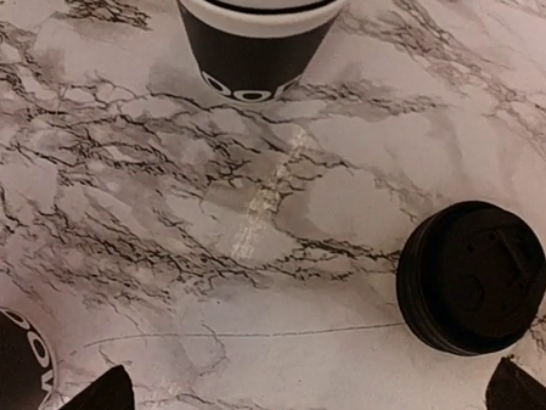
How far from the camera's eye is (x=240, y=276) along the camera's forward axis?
224 millimetres

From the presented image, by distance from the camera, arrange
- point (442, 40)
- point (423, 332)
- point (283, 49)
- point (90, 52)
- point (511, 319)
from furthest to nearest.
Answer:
point (442, 40)
point (90, 52)
point (423, 332)
point (511, 319)
point (283, 49)

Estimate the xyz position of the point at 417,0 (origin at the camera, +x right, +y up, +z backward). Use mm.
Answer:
(104, 149, -268)

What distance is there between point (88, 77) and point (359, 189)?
178 mm

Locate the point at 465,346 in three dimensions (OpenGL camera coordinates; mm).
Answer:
(100, -76, -198)

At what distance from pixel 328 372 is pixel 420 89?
0.184m

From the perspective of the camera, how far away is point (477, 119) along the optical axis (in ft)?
0.841

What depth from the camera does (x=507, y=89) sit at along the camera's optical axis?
0.264 meters

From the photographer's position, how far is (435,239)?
0.213 meters

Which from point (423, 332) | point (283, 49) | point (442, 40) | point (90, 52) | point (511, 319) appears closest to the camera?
point (283, 49)

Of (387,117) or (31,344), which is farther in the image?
(387,117)

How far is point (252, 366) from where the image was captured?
21.6cm

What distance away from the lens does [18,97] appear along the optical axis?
227 mm

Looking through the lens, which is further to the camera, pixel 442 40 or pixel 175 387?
pixel 442 40

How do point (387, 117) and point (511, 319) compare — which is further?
point (387, 117)

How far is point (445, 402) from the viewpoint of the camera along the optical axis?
22.2cm

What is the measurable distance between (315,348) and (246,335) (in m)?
0.039

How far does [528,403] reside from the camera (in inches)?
2.81

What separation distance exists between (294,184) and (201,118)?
6.6cm

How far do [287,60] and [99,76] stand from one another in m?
0.129

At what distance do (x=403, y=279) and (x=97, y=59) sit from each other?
0.738 feet

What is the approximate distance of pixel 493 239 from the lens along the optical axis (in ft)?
0.685

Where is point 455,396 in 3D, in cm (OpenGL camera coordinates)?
(10.9, -11.9, -22.3)
